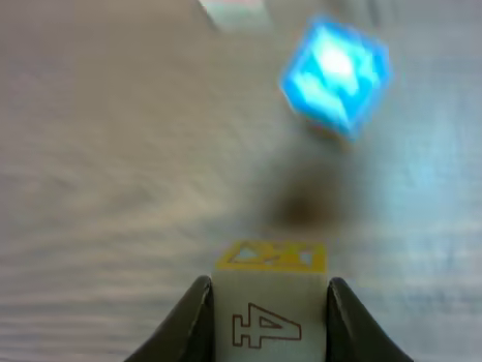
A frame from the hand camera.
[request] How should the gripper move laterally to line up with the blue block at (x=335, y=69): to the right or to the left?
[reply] right
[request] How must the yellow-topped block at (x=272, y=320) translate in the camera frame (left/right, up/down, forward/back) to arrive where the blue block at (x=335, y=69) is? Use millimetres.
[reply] 23 to the right / 74 up / 35 forward
